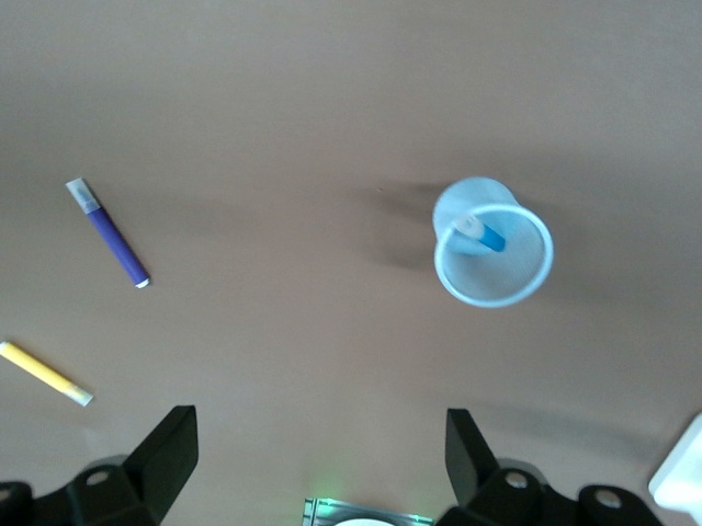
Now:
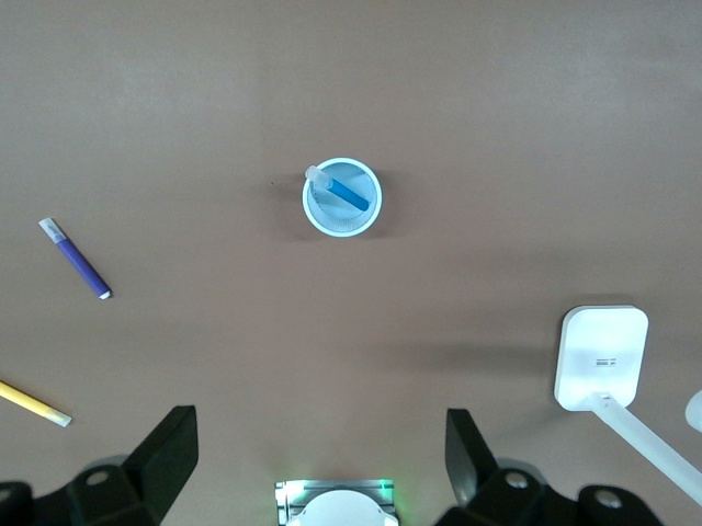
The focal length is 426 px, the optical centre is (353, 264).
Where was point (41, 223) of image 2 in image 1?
[69, 184]
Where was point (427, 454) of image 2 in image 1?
hidden
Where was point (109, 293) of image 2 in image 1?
[147, 280]
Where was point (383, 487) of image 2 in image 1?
[418, 521]
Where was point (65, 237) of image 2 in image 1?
[99, 206]
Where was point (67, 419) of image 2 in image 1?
[88, 397]
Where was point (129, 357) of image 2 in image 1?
[164, 352]
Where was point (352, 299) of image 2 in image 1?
[445, 344]
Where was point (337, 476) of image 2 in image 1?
[373, 503]
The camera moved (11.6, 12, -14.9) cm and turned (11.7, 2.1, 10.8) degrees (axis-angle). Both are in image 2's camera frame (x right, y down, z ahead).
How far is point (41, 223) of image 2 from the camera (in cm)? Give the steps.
Match in image 1: (69, 184)
Lens distortion: small
Without the rotation = (69, 184) rotated by (-11.7, -2.1, -10.8) degrees = (45, 328)
Parallax in y = 328 - 223 = 105 px
Pixels from centre = 328 - 264 = 64 px
Depth = (focal length · move down - pixels from centre · move ahead) / parallax = (426 · 12 - 64 · (-14.9)) / 105 = (5112 - (-953.6)) / 105 = 6065.6 / 105 = 57.8 cm
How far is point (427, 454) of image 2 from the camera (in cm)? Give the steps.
Match in image 1: hidden, so can't triangulate
Depth by eye ≈ 68.9 cm
